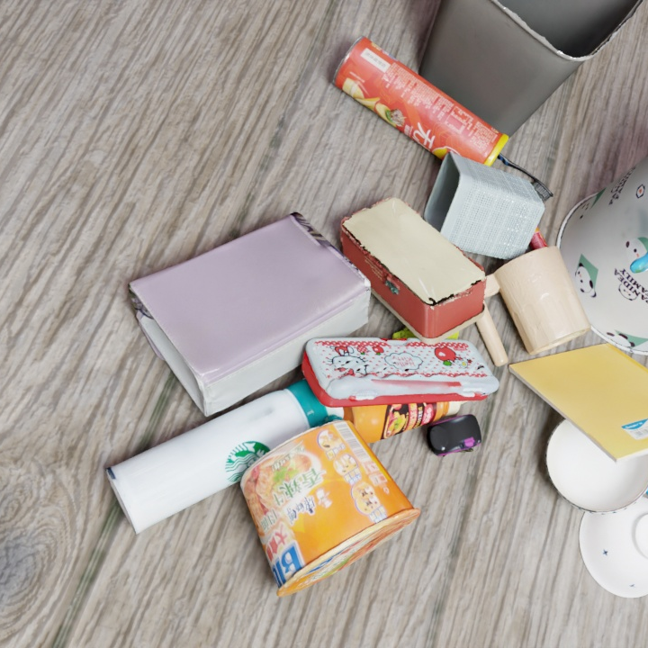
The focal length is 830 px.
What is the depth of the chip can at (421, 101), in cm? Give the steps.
Opposite edges: (344, 56), (494, 162)
True span across the view ≈ 22.3 cm
Span in the image = √((494 - 344)² + (162 - 56)²) = 184 px
Depth = focal length × true span / span in the image = 830 × 22.3 / 184 = 100.6 cm
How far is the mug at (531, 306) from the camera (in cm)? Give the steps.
Opposite edges: (515, 257), (553, 348)
True span across the view ≈ 11.4 cm
Span in the image = √((553 - 515)² + (348 - 257)²) = 99 px
Depth = focal length × true span / span in the image = 830 × 11.4 / 99 = 95.6 cm
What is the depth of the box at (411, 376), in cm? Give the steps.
Opposite edges: (302, 371), (492, 371)
True span across the view ≈ 19.2 cm
Span in the image = 492 - 302 = 190 px
Depth = focal length × true span / span in the image = 830 × 19.2 / 190 = 83.9 cm
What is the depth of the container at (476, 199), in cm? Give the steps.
Opposite edges: (431, 190), (535, 229)
True span across the view ≈ 13.0 cm
Span in the image = √((535 - 431)² + (229 - 190)²) = 111 px
Depth = focal length × true span / span in the image = 830 × 13.0 / 111 = 97.2 cm
